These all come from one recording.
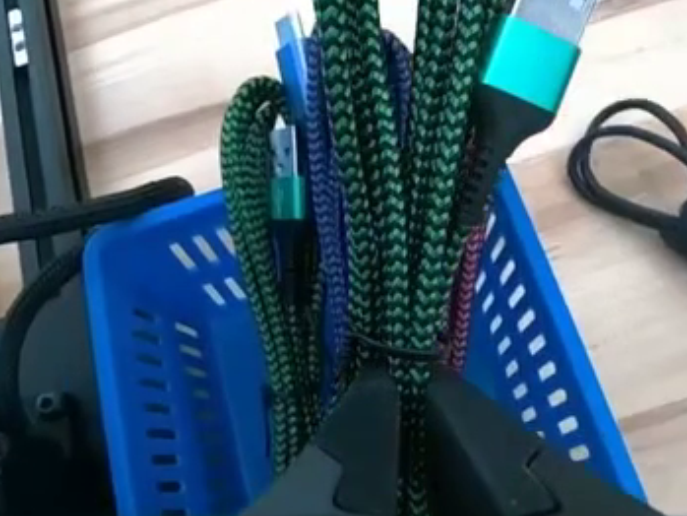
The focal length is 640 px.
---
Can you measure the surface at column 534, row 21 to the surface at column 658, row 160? ~15.0 centimeters
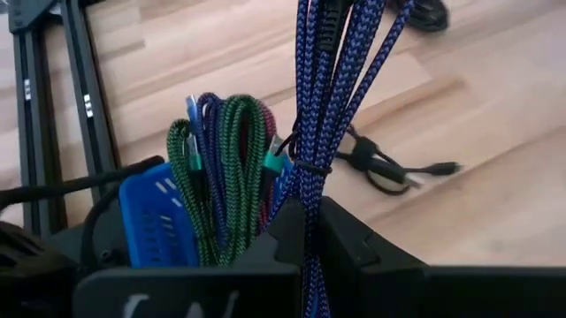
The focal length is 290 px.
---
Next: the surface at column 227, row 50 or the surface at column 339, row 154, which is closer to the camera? the surface at column 339, row 154
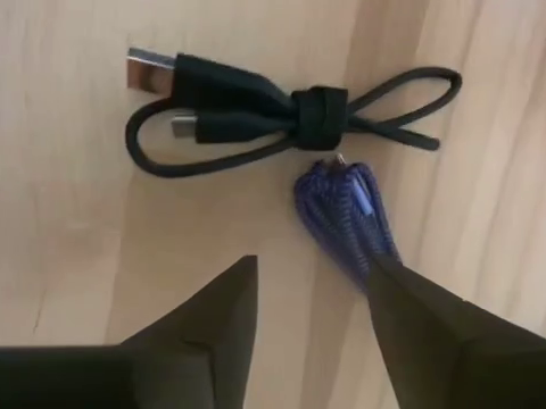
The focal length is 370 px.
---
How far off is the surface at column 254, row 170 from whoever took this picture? ~13.1 centimeters
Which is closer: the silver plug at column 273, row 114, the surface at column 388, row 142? the silver plug at column 273, row 114
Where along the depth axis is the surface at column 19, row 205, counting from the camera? ~11.3 centimeters
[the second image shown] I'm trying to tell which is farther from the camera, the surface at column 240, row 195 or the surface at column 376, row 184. the surface at column 376, row 184
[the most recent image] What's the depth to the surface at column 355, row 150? ~14.1 centimeters
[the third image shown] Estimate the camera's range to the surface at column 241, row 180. ~13.0 centimeters
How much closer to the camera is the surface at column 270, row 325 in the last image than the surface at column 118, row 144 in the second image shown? 13.8 centimeters
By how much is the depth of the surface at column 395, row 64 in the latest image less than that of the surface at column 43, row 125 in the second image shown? 14.2 centimeters
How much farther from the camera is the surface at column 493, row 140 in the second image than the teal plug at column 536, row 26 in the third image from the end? 15.9 centimeters
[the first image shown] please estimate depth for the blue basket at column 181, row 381 ~20.0 centimeters
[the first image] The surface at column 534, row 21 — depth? ~9.7 centimeters
